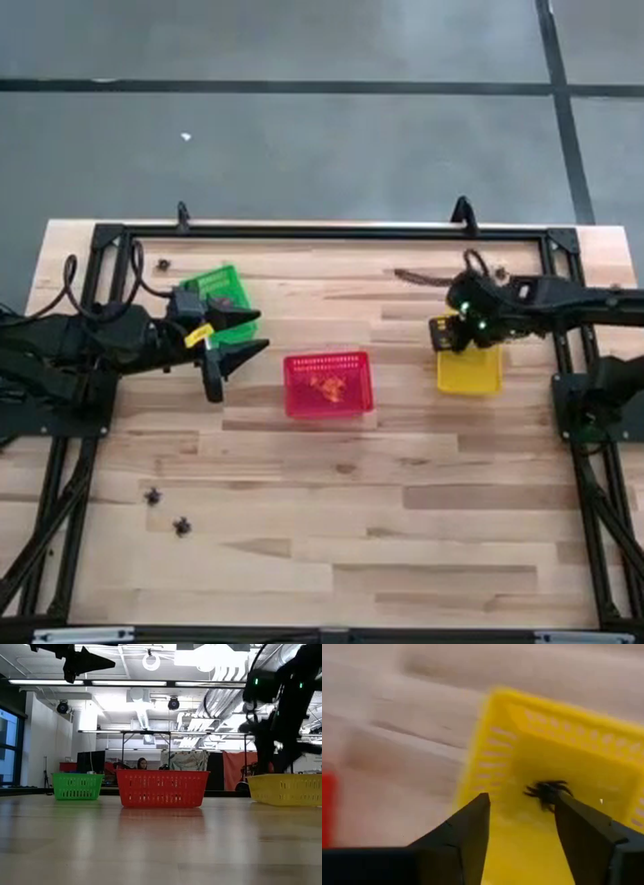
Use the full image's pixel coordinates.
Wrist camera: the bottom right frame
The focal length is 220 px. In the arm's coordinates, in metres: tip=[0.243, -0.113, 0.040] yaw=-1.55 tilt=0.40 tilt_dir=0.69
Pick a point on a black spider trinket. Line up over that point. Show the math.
Black spider trinket: at (546, 790)
Going straight down, the gripper lands at: (537, 786)
Offset right in the image ≈ 0.007 m
Offset up in the image ≈ -0.004 m
Image right, in the arm's axes = (cos(yaw), sin(yaw)) = (cos(-1.55), sin(-1.55)) = (0.021, -1.000)
Image up, in the arm's axes = (-sin(yaw), cos(yaw)) = (1.000, 0.021)
Move = offset right · image right + offset up · image up = 0.007 · (0.021, -1.000) + (-0.004) · (1.000, 0.021) = (-0.004, -0.007) m
Goal = tip + move = (0.243, -0.113) + (-0.004, -0.007) = (0.239, -0.120) m
Distance to move = √((-0.004)² + (-0.007)²) = 0.008 m
Already lined up (within 0.02 m)? 0.008 < 0.02, so yes
